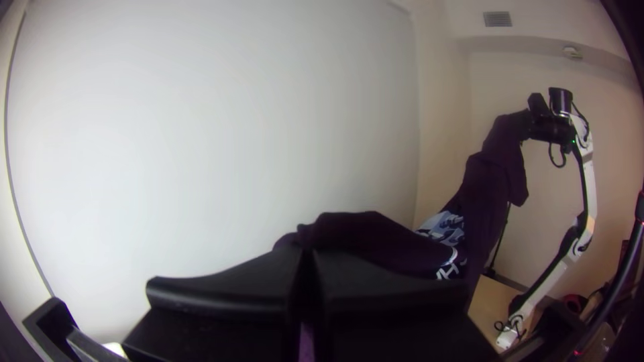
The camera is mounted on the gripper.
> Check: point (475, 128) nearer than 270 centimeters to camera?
yep
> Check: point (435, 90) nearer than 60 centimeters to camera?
nope
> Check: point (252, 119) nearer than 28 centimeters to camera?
nope
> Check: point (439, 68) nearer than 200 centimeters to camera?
yep
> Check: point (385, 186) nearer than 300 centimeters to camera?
yep
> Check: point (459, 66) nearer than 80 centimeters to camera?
nope
